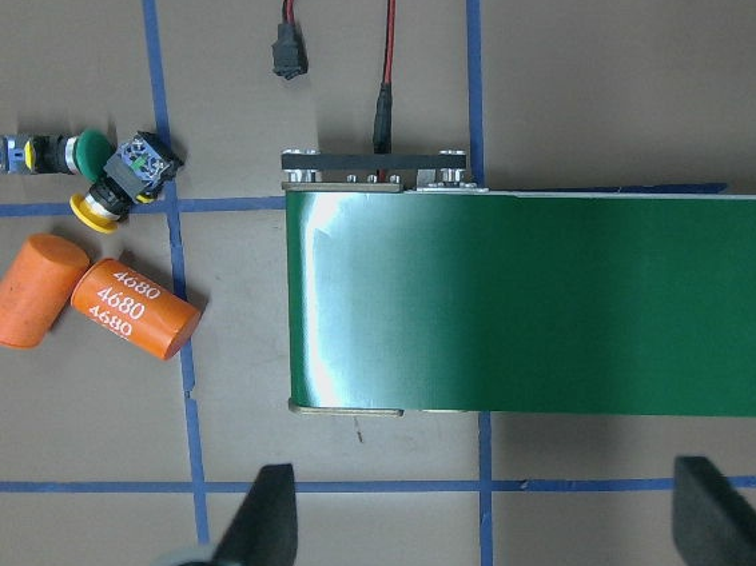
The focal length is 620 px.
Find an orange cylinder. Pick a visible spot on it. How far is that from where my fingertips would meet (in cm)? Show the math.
Where the fingertips would meet: at (479, 474), depth ≈ 16.0 cm
Orange cylinder: at (114, 295), depth ≈ 45.8 cm
Ahead = object depth − fingertip depth = 45.8 − 16.0 = 29.8 cm
Right of the fingertips ≈ -24.7 cm
Down from the fingertips ≈ -2.5 cm
Total distance = √(ahead² + right² + down²) = √(29.8² + (-24.7)² + (-2.5)²) = 38.8 cm
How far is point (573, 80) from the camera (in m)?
0.457
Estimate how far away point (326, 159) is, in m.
0.406
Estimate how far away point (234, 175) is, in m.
0.480
